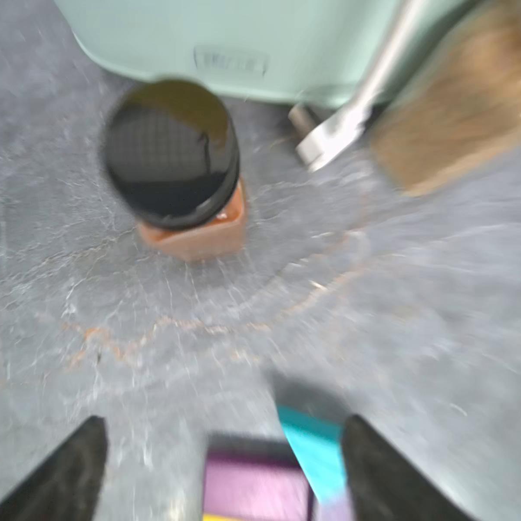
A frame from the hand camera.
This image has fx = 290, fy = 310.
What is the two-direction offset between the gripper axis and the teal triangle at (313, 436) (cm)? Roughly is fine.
Right: 5 cm, down: 6 cm

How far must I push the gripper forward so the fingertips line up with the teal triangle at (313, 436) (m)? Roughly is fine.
0.04 m

